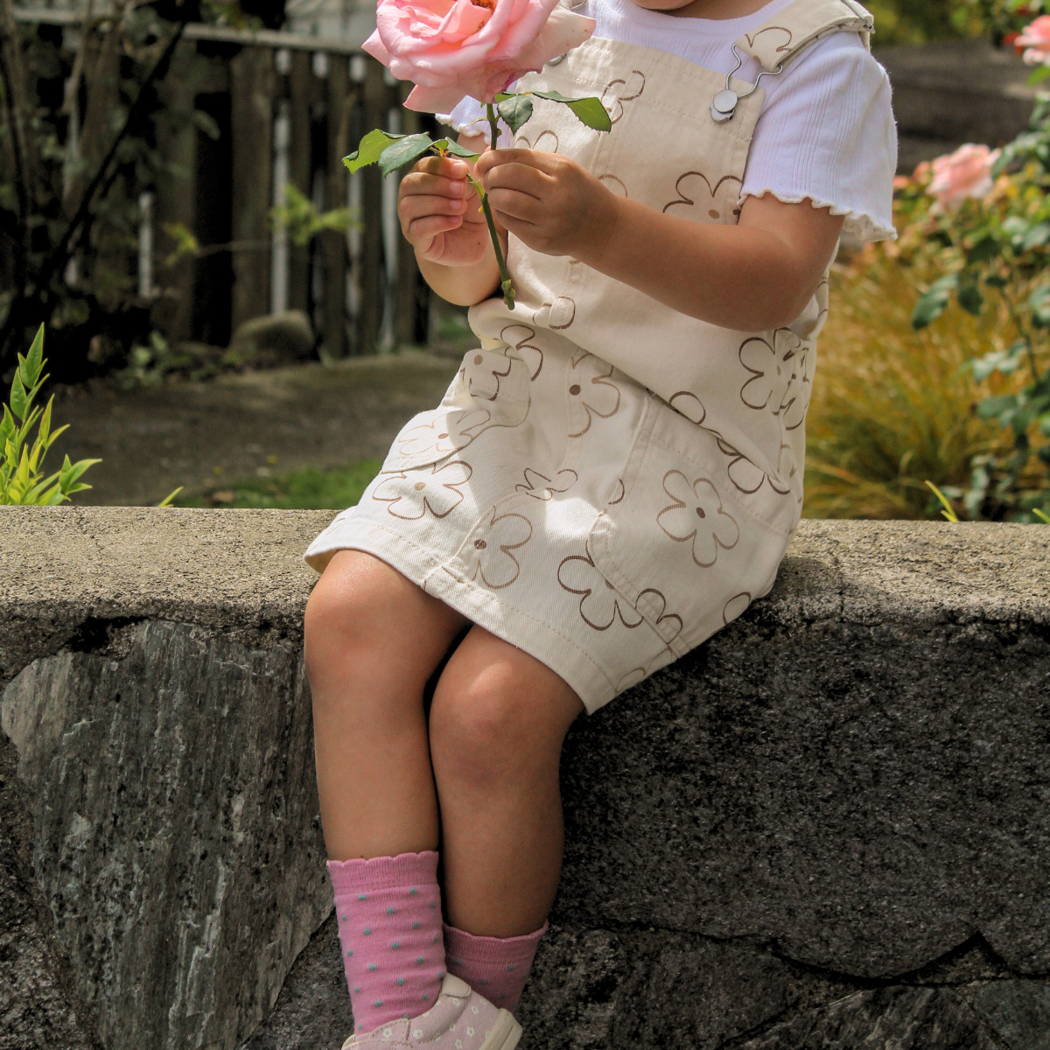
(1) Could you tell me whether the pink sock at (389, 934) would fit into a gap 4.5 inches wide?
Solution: yes
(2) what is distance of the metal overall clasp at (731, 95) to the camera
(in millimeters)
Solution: ~1037 millimeters
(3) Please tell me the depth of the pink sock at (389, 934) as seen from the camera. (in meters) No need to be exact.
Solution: ~0.95 meters
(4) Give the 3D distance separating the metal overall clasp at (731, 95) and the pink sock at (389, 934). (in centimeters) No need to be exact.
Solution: ~51 centimeters
